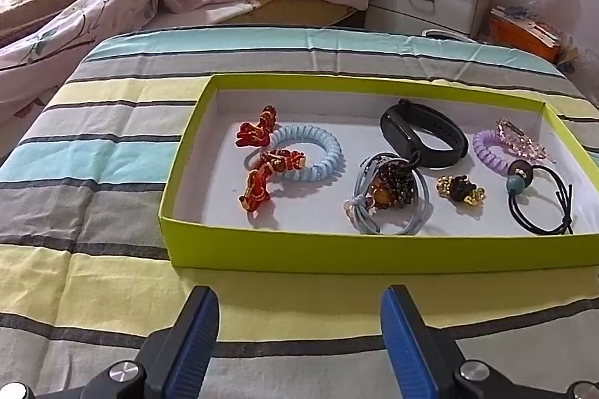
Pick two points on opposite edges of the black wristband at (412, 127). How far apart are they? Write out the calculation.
Real size ≈ 6.1 cm
Edge pixels: (387, 109), (457, 161)
Size in the image = sqrt((457 - 387)^2 + (161 - 109)^2) = 87 px
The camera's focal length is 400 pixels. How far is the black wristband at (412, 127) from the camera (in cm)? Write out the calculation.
Depth = focal length * real size / size in the image = 400 * 6.1 / 87 = 28.0 cm
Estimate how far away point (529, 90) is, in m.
0.37
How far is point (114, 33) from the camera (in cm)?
61.9
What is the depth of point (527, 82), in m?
0.39
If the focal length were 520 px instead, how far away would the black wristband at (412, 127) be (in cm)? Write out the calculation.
Depth = focal length * real size / size in the image = 520 * 6.1 / 87 = 36.5 cm
